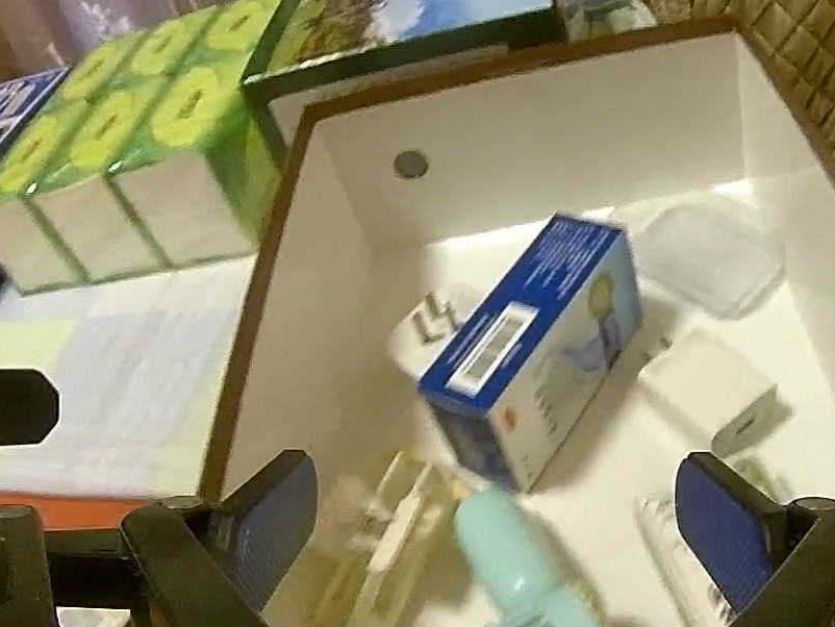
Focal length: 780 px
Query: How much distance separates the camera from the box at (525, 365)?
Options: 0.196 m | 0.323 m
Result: 0.323 m
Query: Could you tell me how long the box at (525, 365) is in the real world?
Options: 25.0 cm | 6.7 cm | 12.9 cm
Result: 12.9 cm
